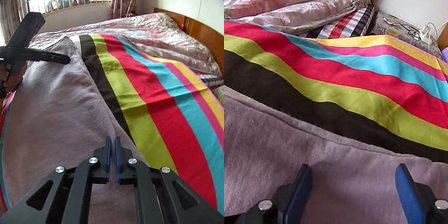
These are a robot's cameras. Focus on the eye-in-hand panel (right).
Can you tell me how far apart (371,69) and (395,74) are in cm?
3.8

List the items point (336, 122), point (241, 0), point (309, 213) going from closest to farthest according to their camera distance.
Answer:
1. point (309, 213)
2. point (336, 122)
3. point (241, 0)

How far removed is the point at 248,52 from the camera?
0.19 meters

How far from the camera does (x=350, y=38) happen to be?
38.2cm

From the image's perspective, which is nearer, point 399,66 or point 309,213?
point 309,213

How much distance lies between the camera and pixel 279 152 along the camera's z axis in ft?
0.39

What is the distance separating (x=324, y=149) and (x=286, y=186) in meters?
0.05

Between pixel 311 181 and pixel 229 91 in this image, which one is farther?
pixel 229 91

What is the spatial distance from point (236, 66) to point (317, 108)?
92 mm

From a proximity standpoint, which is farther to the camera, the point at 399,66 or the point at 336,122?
the point at 399,66

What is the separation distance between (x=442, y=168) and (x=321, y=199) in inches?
4.54

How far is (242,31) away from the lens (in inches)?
8.80

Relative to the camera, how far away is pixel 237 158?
10.2 centimetres

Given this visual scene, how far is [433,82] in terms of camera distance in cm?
30.1

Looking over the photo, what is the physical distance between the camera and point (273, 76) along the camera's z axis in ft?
0.57

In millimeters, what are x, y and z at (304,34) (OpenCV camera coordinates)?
(-124, -291, 665)

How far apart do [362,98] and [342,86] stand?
28mm

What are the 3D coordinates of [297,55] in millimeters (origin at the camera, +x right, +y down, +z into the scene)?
(-54, -80, 253)

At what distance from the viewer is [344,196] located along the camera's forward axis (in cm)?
11.5

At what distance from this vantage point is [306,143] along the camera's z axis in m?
0.13

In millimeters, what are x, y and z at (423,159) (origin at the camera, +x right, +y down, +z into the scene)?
(76, 41, 150)

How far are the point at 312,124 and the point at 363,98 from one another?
0.07m

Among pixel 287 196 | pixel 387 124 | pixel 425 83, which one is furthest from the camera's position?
pixel 425 83
